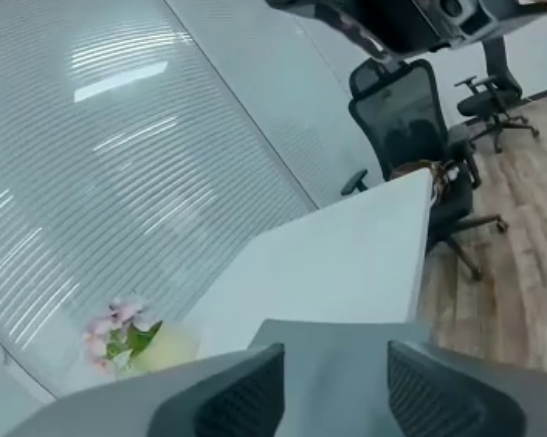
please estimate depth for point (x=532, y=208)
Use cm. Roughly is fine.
76 cm.
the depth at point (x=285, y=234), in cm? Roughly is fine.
61 cm.
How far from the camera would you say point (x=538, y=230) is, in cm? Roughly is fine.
66 cm.
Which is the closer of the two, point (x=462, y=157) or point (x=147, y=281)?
Point (x=147, y=281).
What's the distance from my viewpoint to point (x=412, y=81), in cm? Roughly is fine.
90 cm.
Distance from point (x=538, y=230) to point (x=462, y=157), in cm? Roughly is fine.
55 cm.
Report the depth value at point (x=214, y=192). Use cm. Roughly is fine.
80 cm.
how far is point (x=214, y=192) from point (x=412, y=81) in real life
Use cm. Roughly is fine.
103 cm.
